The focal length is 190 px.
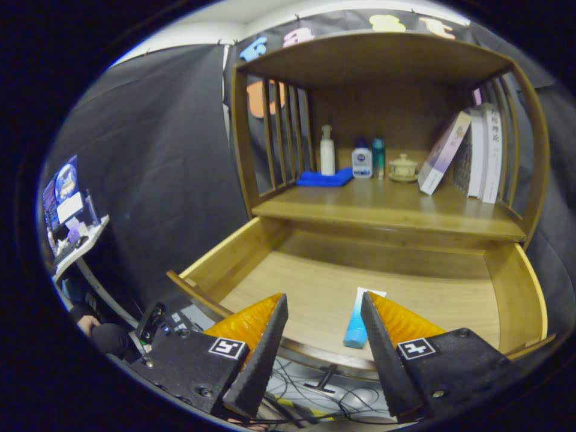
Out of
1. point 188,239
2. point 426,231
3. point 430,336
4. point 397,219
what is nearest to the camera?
point 430,336

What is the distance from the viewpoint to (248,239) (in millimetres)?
385

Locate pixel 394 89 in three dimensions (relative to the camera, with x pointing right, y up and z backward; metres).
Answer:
(0.282, 0.440, -0.379)

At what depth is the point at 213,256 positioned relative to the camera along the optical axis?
0.32 m

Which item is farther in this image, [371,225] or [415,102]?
[415,102]

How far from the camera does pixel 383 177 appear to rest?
0.52 meters

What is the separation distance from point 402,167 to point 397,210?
212 millimetres

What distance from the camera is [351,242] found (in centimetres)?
43.0

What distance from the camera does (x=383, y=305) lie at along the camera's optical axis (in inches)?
4.26

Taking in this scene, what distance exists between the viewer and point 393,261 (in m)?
0.34

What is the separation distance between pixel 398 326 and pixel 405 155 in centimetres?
51.5

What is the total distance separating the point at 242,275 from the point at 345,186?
34.8 centimetres

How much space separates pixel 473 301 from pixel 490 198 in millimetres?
266

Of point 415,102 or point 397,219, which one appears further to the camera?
point 415,102

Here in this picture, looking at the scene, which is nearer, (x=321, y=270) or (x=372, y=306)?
(x=372, y=306)

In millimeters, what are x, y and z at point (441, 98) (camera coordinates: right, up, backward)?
(409, 404, -310)

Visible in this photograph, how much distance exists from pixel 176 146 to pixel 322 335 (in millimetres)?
1122

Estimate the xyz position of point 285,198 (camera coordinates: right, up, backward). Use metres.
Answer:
(-0.007, 0.046, -0.451)

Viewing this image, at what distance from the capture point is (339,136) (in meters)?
0.55

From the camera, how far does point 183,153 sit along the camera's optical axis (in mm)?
903

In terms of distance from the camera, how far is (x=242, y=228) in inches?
14.99

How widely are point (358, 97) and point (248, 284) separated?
0.64 metres

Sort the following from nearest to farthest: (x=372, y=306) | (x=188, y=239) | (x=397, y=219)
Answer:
(x=372, y=306), (x=397, y=219), (x=188, y=239)
